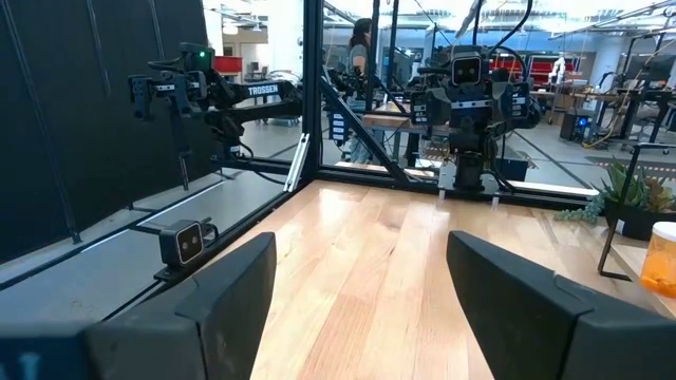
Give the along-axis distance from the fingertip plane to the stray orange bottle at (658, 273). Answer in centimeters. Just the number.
21
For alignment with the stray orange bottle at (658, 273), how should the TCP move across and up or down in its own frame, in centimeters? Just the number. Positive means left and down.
-32, 15
